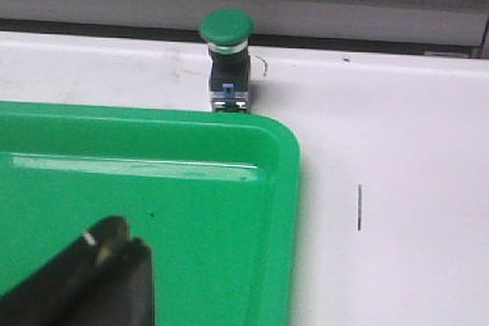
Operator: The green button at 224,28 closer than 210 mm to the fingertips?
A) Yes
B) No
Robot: B) No
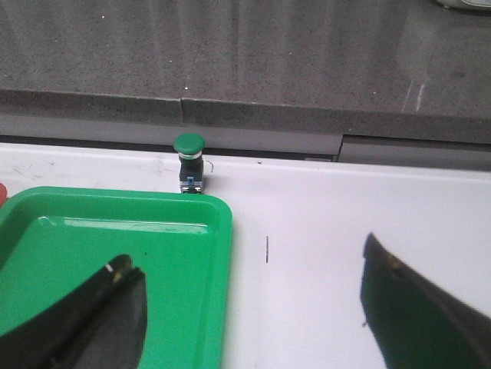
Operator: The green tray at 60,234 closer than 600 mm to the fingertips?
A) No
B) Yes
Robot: B) Yes
